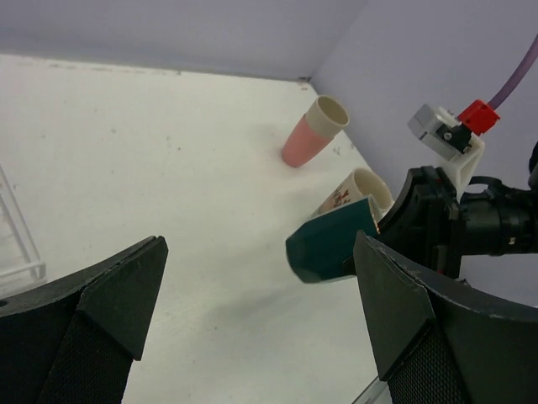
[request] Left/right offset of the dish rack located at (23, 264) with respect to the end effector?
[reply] Left 10.7 inches.
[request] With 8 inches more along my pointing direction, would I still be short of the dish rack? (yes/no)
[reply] No.
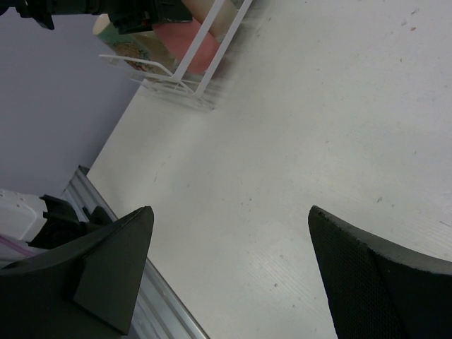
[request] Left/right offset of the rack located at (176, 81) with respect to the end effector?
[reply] Left 3.5 inches.
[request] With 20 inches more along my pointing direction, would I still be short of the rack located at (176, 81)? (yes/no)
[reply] No.
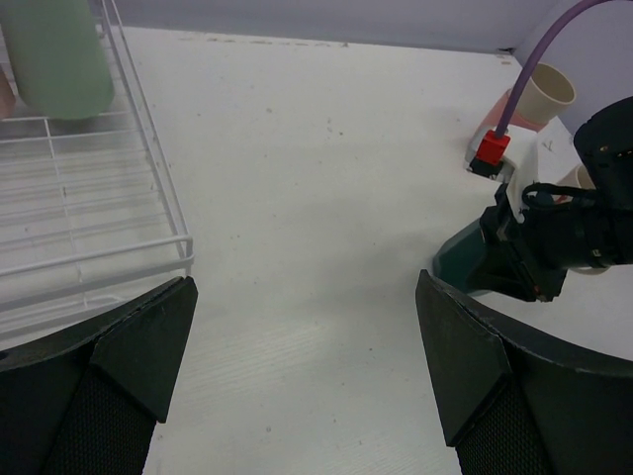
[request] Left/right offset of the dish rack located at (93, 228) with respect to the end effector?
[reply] Left 8.7 inches.
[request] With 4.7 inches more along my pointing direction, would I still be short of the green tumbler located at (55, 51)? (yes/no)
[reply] Yes.
